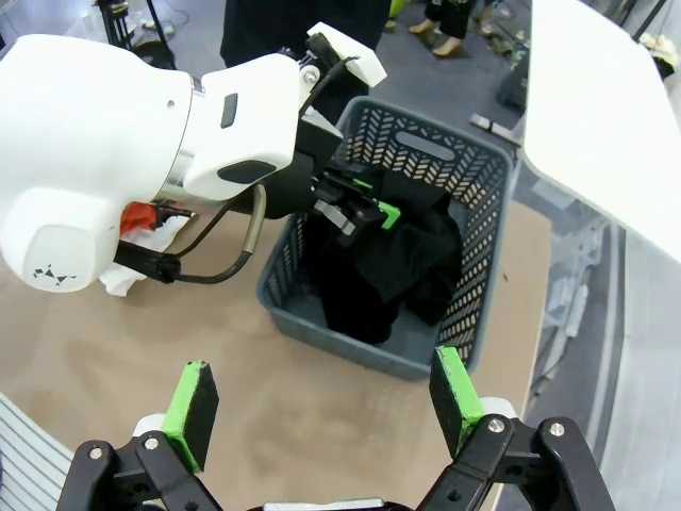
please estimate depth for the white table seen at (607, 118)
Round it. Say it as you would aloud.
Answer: Seventy-five centimetres.
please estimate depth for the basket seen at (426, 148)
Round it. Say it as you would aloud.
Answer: Fifty-one centimetres.
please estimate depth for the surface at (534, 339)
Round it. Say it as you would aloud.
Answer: Forty-nine centimetres.
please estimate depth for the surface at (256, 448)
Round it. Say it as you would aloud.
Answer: Forty-one centimetres.
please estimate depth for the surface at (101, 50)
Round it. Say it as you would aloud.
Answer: Sixteen centimetres.
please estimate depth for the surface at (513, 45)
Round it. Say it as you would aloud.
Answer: Two hundred eighteen centimetres.
